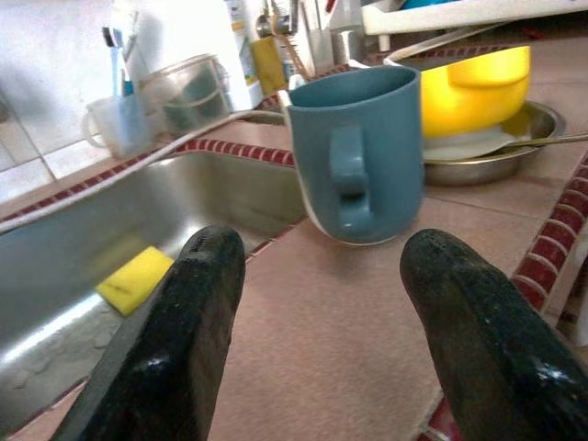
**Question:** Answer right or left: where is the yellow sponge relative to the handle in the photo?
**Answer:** left

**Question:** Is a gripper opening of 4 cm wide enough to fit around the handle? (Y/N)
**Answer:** Y

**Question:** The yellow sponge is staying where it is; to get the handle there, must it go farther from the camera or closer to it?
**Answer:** farther

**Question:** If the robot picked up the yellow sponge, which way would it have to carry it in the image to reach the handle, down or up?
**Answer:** up

